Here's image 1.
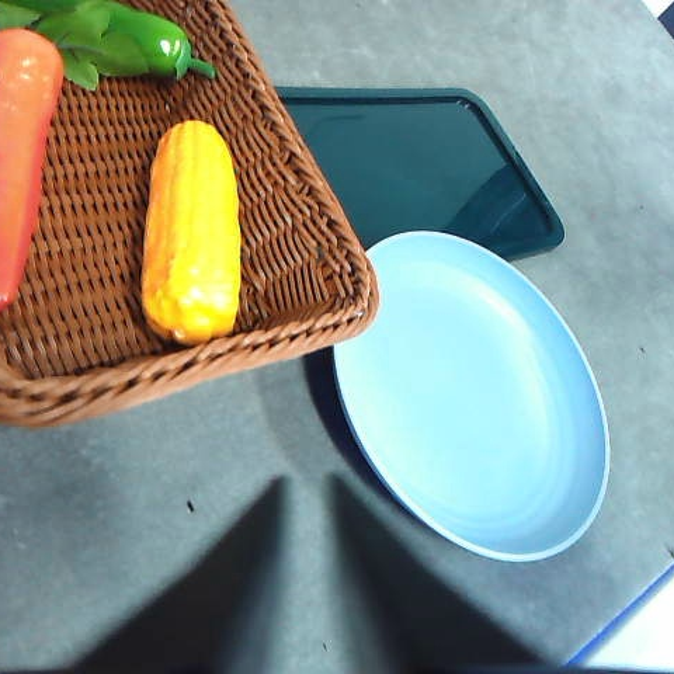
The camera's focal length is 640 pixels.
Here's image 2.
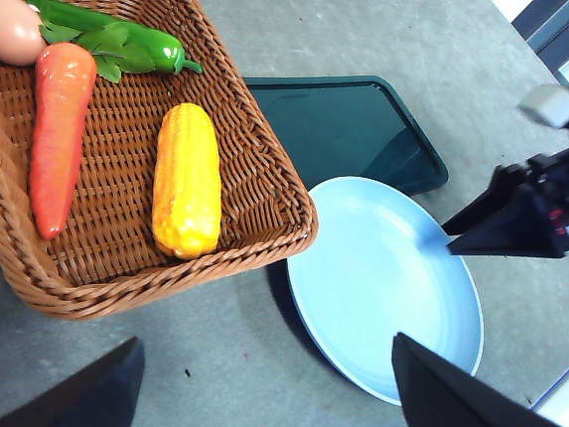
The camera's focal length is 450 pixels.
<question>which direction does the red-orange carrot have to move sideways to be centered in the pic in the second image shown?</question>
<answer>right</answer>
